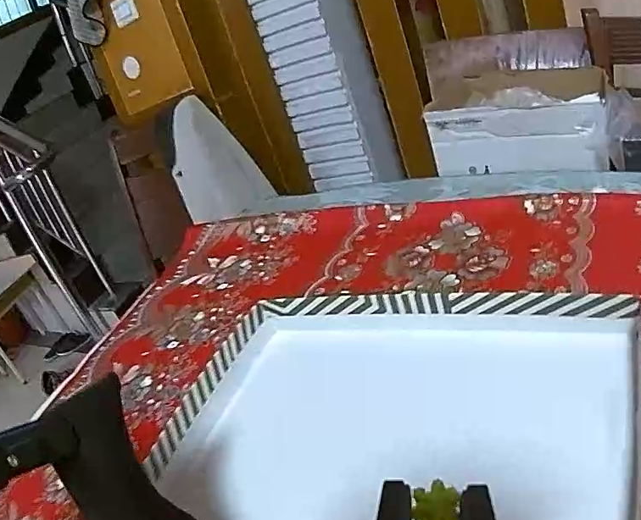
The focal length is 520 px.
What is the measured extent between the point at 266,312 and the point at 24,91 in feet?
14.95

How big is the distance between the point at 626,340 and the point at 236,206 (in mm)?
1060

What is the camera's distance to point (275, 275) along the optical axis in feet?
1.97

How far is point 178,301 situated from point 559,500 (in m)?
0.52

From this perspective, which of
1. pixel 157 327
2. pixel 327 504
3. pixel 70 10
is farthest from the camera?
pixel 70 10

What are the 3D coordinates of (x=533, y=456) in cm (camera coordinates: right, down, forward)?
(12.5, 11.5, 27.3)

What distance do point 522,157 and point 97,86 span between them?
3.68m

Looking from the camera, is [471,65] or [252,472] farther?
[471,65]

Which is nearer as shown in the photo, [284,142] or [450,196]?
[450,196]

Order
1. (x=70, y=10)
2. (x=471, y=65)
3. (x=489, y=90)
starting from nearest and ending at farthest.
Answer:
(x=489, y=90) → (x=471, y=65) → (x=70, y=10)

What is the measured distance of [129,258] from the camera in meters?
2.62

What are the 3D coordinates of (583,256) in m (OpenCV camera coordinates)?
(0.235, -0.010, 0.428)

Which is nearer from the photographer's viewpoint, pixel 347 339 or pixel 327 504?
pixel 327 504

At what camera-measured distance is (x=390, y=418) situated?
13.53 inches

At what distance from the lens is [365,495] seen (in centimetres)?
29.7

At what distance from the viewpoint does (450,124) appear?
0.71m

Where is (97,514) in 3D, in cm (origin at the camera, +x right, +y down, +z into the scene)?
(-11.8, 11.8, 22.1)

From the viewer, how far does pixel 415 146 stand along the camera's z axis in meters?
1.19

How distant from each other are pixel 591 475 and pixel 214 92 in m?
1.22

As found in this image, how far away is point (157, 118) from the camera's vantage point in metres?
1.30

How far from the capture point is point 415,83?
3.631 ft

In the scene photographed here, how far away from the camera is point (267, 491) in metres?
0.33

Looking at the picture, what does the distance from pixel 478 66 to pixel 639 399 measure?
857 mm
